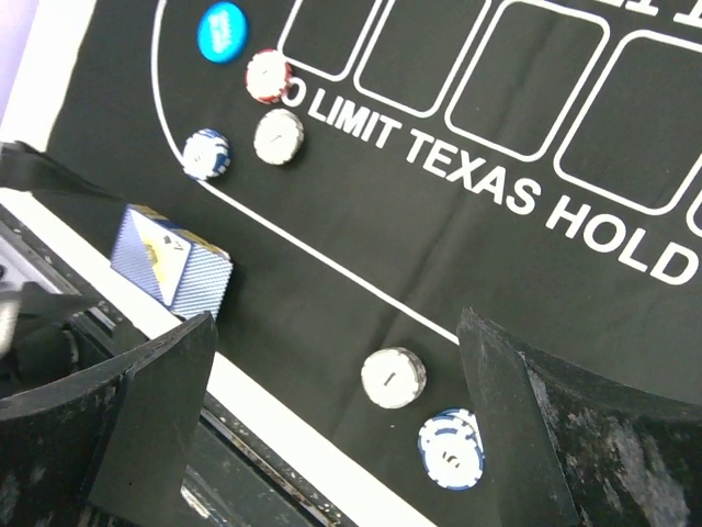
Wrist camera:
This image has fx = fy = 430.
Operator: If this image is rotated 90 degrees counterclockwise, would the white chip near [269, 71] end up below or above the gripper?
Robot: Below.
Operator: Is nudging the blue button near [223, 32] to the left in the camera frame the way to close the gap between it and the gripper?
Robot: No.
Operator: When the blue button near [223, 32] is dragged toward the photo's centre, which side of it trails, left or right?
Robot: Left.
